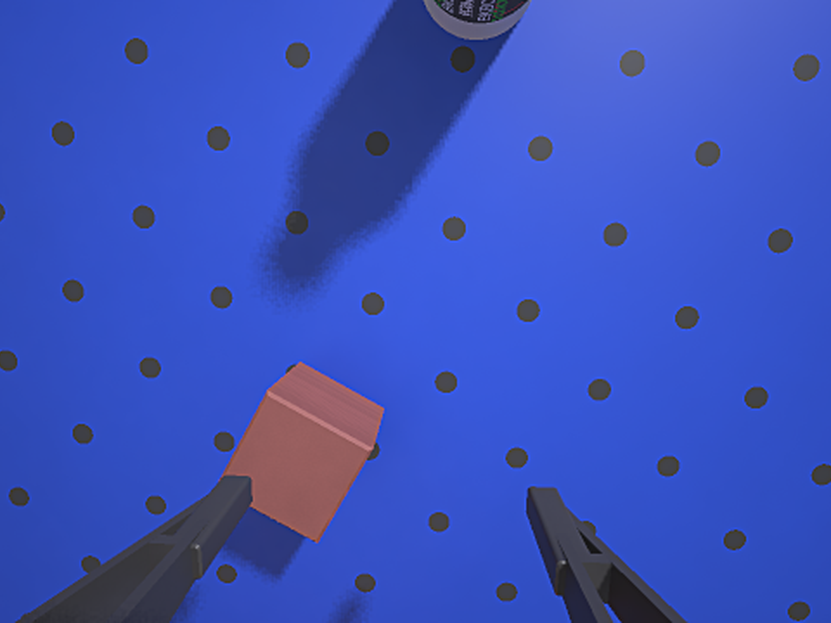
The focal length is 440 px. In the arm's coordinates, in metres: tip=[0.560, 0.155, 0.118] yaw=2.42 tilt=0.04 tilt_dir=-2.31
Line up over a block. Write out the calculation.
Block: at (305, 449)
Spot straight below the gripper: (405, 387)
Gap right in the image ~ -0.038 m
Gap up in the image ~ -0.012 m
Image right, in the arm's axes = (cos(yaw), sin(yaw)) = (cos(2.42), sin(2.42)) = (-0.751, 0.661)
Image up, in the arm's axes = (-sin(yaw), cos(yaw)) = (-0.661, -0.751)
Move = gap right * image right + gap up * image up = -0.038 * (-0.751, 0.661) + (-0.012) * (-0.661, -0.751) = (0.036, -0.016) m
New position = tip + move = (0.560, 0.155) + (0.036, -0.016) = (0.596, 0.139) m
Distance to move = sqrt(0.036**2 + (-0.016)**2) = 0.039 m
Lined up before moving (within 0.02 m)? 0.039 >= 0.02, so no
